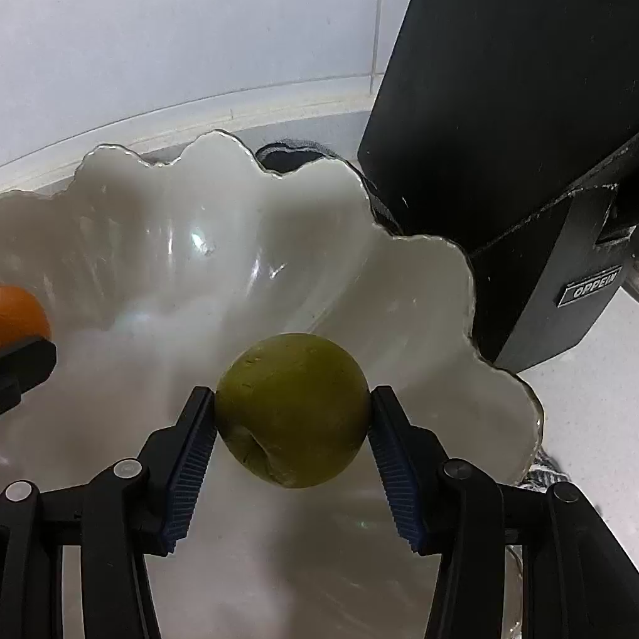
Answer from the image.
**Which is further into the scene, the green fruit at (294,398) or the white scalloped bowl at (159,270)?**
The white scalloped bowl.

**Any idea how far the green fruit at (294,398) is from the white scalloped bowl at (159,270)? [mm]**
123 mm.

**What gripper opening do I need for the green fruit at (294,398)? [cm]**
4.5 cm.

